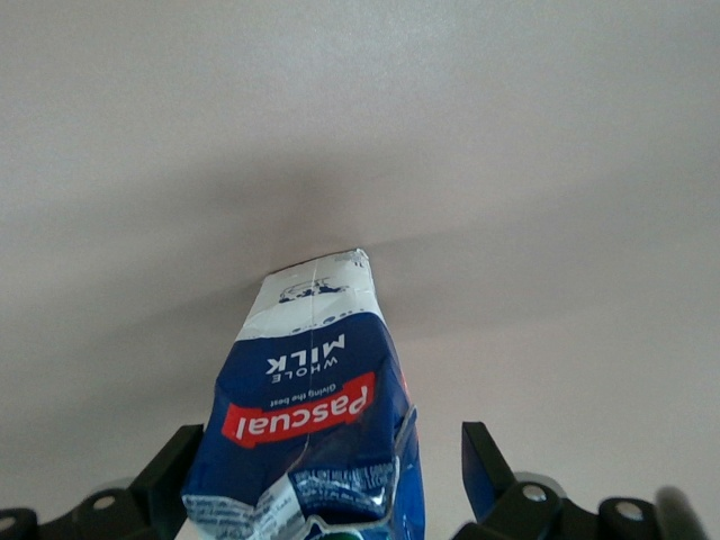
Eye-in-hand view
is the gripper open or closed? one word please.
open

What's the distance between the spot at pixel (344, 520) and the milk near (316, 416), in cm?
The real-world distance between the spot at pixel (344, 520) and the milk near (316, 416) is approximately 3.2 cm.

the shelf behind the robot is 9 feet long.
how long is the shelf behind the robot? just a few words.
9 feet long

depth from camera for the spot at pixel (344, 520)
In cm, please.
The photo places the spot at pixel (344, 520) at a depth of 11.8 cm.

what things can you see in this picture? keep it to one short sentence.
there's a blue and white pascual milk carton, a pale plain surface and two black gripper fingers.

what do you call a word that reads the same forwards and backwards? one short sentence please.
a word like that is called a palindrome.

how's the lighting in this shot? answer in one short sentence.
the lighting is soft and a bit dim, with faint shadows on the pale surface.

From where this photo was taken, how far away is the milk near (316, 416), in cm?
Looking through the camera, the milk near (316, 416) is about 13.9 cm away.

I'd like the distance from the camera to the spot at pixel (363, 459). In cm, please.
Along the camera's viewing axis, the spot at pixel (363, 459) is 11.9 cm out.

